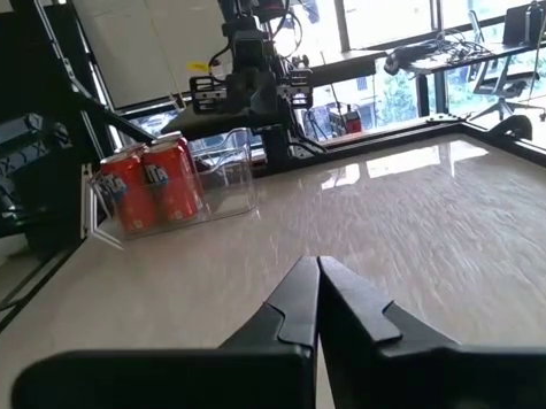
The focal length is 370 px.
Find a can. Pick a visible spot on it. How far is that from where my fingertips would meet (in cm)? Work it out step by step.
Where the fingertips would meet: pixel (319, 271), depth ~ 10.9 cm
Can: pixel (123, 174), depth ~ 58.1 cm
Forward = object depth - fingertip depth = 58.1 - 10.9 = 47.2 cm
Right of the fingertips ~ -26.1 cm
Down from the fingertips ~ -7.2 cm
Total distance = sqrt(forward**2 + right**2 + down**2) = sqrt(47.2**2 + (-26.1)**2 + (-7.2)**2) = 54.4 cm
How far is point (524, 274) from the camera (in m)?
0.339
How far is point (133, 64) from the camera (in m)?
3.128
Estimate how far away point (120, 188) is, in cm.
58.9
